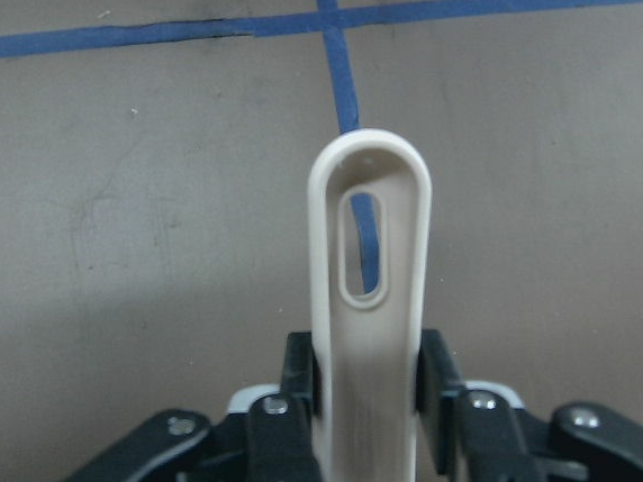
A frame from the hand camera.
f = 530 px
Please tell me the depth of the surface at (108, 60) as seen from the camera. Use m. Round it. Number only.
0.24

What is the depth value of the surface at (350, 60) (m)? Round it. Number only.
0.25

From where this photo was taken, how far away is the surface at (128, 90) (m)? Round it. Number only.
0.24

